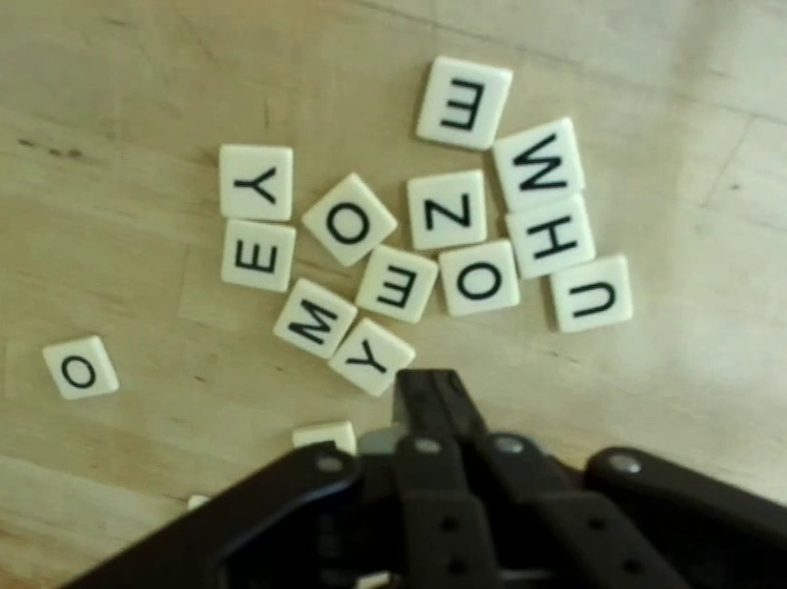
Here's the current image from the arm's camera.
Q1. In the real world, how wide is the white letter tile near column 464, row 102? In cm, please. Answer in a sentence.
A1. To grasp the white letter tile near column 464, row 102, the gripper must open about 1.9 cm.

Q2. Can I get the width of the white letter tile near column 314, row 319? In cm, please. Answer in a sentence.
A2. The real-world width of the white letter tile near column 314, row 319 is close to 1.8 cm.

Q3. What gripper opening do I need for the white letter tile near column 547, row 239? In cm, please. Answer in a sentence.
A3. The white letter tile near column 547, row 239 is approximately 1.9 cm in width.

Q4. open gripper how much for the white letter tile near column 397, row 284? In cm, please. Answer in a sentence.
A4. The physical width of the white letter tile near column 397, row 284 comes out to 1.8 cm.

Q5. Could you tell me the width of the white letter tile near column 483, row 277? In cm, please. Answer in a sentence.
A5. The width of the white letter tile near column 483, row 277 is 1.9 cm.

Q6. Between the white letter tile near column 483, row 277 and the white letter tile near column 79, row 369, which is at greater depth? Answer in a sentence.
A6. Between the white letter tile near column 483, row 277 and the white letter tile near column 79, row 369, the more distant from the lens is the white letter tile near column 79, row 369.

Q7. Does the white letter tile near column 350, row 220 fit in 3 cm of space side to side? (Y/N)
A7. Y

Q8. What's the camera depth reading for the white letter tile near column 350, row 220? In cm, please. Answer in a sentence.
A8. By my estimate, the white letter tile near column 350, row 220 is 18.4 cm from the camera.

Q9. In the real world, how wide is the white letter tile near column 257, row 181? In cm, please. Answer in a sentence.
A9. The breadth of the white letter tile near column 257, row 181 is about 1.9 cm.

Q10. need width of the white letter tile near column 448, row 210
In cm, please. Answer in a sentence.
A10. The real width of the white letter tile near column 448, row 210 is roughly 1.9 cm.

